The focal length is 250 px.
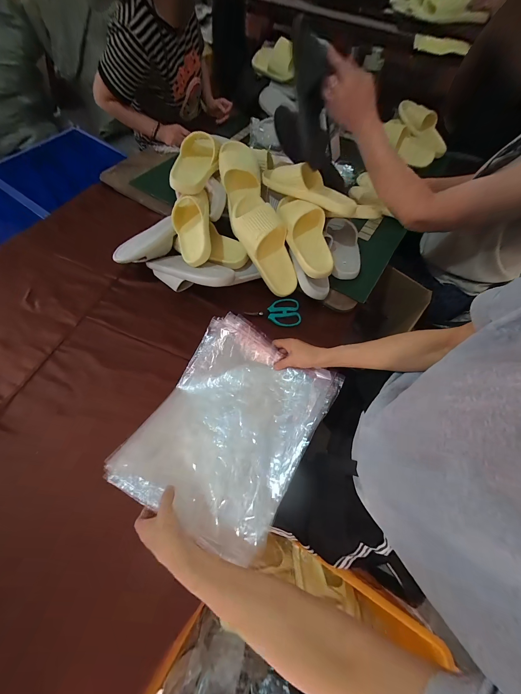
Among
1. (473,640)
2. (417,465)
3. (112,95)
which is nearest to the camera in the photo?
(473,640)

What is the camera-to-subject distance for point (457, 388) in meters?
0.253

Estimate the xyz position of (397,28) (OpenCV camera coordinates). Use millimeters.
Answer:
(536, -1247, 965)

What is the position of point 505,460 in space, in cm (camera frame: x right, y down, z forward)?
(19.7, 9.2, 19.7)

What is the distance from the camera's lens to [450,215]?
0.549m

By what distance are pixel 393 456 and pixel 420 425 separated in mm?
65

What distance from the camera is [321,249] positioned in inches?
24.28

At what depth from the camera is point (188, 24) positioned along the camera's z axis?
909 millimetres

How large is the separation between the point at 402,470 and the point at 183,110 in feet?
4.804

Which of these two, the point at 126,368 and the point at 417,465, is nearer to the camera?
the point at 417,465

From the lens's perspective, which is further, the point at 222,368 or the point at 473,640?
the point at 222,368

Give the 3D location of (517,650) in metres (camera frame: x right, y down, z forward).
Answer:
(0.165, 0.195, 0.157)

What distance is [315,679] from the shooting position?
9.02 inches

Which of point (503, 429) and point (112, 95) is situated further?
point (112, 95)

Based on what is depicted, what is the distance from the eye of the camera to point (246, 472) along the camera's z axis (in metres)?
0.489

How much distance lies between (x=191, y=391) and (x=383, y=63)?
155.2 centimetres

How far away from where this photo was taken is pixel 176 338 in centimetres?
62.7

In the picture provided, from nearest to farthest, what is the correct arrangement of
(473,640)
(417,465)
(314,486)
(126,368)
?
(473,640) < (417,465) < (314,486) < (126,368)

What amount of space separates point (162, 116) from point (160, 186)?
0.441m

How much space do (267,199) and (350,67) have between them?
793mm

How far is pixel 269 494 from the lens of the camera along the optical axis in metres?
0.470

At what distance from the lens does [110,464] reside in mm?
450

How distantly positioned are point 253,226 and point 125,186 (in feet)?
1.934
